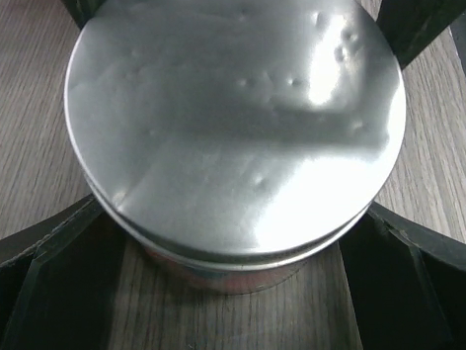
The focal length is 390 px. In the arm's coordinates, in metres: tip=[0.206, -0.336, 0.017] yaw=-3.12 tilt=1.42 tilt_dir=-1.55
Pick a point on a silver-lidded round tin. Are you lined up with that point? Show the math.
Silver-lidded round tin: at (235, 96)
Where the gripper would land if it went straight down: (232, 194)
Error right in the picture ≈ 0.002 m
Error up in the picture ≈ -0.006 m (measured parallel to the ground, though from here the point appears above the landing spot)
Picture right, in the arm's axes = (cos(yaw), sin(yaw)) = (cos(-3.12), sin(-3.12)) = (-1.000, -0.022)
Picture up, in the arm's axes = (-sin(yaw), cos(yaw)) = (0.022, -1.000)
Move = error right · picture right + error up · picture up = 0.002 · (-1.000, -0.022) + (-0.006) · (0.022, -1.000) = (-0.002, 0.006) m
New position = tip + move = (0.206, -0.336) + (-0.002, 0.006) = (0.204, -0.330) m
Distance to move = √((-0.002)² + 0.006²) = 0.006 m
Lined up (within 0.02 m)? 0.006 < 0.02, so yes
